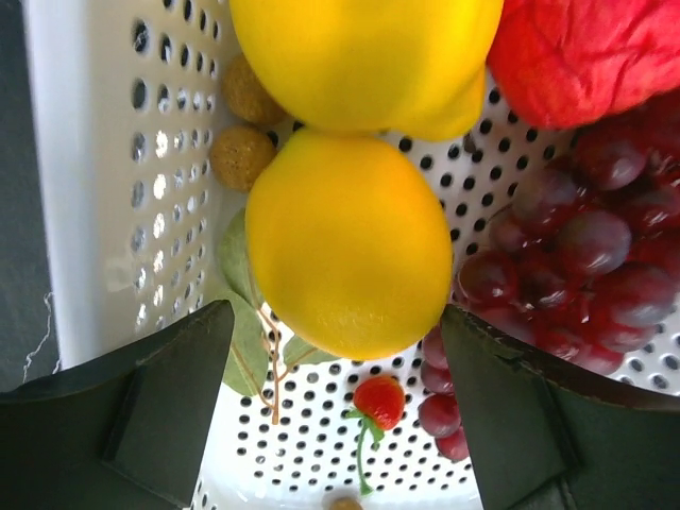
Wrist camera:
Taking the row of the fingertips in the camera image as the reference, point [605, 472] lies below it.
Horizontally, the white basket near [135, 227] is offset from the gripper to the left.
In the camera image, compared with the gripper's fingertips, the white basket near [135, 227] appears higher.
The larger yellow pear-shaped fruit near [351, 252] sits 3.7 centimetres from the gripper's fingertips.
